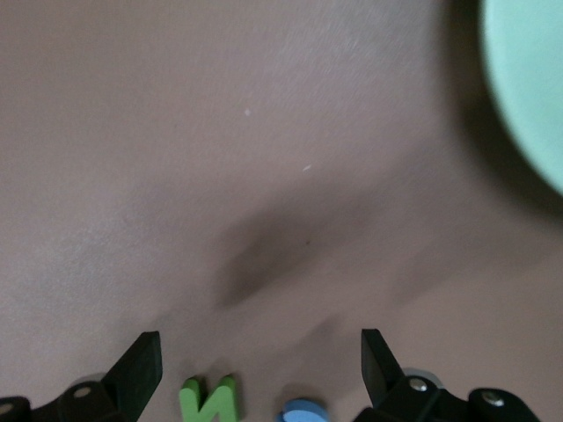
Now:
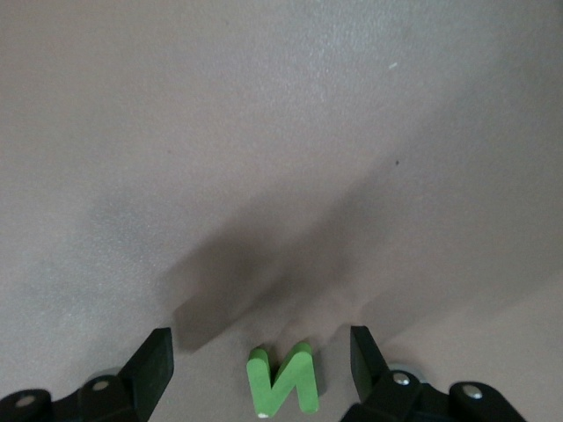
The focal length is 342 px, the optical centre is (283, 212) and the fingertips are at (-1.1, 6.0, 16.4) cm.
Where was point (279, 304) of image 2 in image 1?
[210, 345]
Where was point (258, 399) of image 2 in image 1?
[187, 419]
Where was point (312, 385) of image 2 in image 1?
[232, 413]
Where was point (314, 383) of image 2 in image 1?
[233, 412]
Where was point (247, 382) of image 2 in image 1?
[180, 406]
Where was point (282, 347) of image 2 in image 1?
[211, 379]
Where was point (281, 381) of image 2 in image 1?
[207, 407]
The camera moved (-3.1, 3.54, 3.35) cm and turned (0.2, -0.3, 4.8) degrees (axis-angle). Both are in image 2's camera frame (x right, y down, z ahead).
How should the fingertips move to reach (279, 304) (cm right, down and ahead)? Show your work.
Same point in image 1: (210, 345)
Lens distortion: small
Without the rotation = (210, 345) rotated by (-0.2, 0.3, -4.8) degrees = (223, 352)
Disparity in x = 223 - 279 = -56 px
Pixels from centre = 223 - 283 = -60 px
Depth = (focal length × move right - pixels from centre × move ahead) / disparity = (342 × (-3.1) - (-60) × 3.35) / (-56) = (-1060.2 - (-201)) / (-56) = -859.2 / (-56) = 15.3 cm
Right of the camera = (x - centre x) × depth / focal length = (279 - 283) × 15.3 / 342 = -0.2 cm
Down from the camera = (y - centre y) × depth / focal length = (304 - 212) × 15.3 / 342 = 4.1 cm
From the fingertips = (right, down, depth) - fingertips = (-0.2, 4.1, 15.3) - (-1.1, 6.0, 16.4) = (0.9, -1.9, -1.1) cm
Between the fingers? no
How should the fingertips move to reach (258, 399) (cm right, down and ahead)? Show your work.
Same point in image 1: (187, 419)
Lens distortion: small
Without the rotation = (187, 419) rotated by (-0.2, 0.3, -4.8) degrees = (206, 428)
Disparity in x = 206 - 258 = -52 px
Pixels from centre = 206 - 283 = -77 px
Depth = (focal length × move right - pixels from centre × move ahead) / disparity = (342 × (-3.1) - (-77) × 3.35) / (-52) = (-1060.2 - (-257.95)) / (-52) = -802.25 / (-52) = 15.4 cm
Right of the camera = (x - centre x) × depth / focal length = (258 - 283) × 15.4 / 342 = -1.1 cm
Down from the camera = (y - centre y) × depth / focal length = (399 - 212) × 15.4 / 342 = 8.4 cm
From the fingertips = (right, down, depth) - fingertips = (-1.1, 8.4, 15.4) - (-1.1, 6.0, 16.4) = (0.0, 2.4, -1.0) cm
Between the fingers? no
